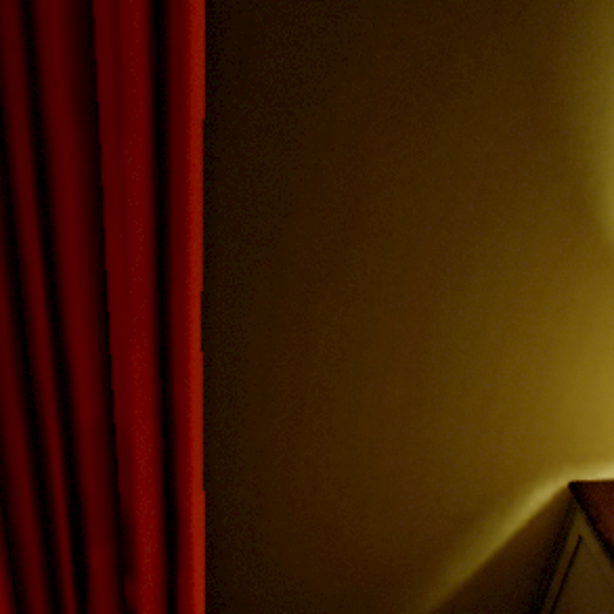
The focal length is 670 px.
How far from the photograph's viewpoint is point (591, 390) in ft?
4.90

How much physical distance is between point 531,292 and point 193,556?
33.5 inches

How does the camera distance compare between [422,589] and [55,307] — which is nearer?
[55,307]

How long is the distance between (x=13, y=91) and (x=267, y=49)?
1.22ft

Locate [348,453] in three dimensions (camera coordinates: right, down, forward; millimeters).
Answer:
(102, 335, 1509)

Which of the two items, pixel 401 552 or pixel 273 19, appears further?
pixel 401 552

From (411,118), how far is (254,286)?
42cm

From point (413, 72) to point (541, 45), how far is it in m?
0.23

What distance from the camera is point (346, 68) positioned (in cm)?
114

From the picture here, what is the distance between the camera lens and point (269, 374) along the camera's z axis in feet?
4.58

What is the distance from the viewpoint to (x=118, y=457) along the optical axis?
1203 millimetres

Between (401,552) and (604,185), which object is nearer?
(604,185)

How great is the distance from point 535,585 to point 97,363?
54.3 inches

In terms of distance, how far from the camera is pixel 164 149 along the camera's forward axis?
1.01m

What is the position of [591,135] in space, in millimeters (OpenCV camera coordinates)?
(542, -326, 1213)

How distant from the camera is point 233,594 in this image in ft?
5.50

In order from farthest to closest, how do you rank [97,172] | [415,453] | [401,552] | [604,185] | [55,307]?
1. [401,552]
2. [415,453]
3. [604,185]
4. [55,307]
5. [97,172]

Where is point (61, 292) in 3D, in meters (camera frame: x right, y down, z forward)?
(-0.34, -0.02, 1.07)

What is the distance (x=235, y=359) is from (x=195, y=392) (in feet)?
0.63

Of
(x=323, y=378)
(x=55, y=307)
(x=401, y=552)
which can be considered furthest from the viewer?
(x=401, y=552)

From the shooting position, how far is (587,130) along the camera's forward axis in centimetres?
121

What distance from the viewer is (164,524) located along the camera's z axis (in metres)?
1.30

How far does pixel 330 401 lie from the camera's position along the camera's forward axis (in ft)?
4.72
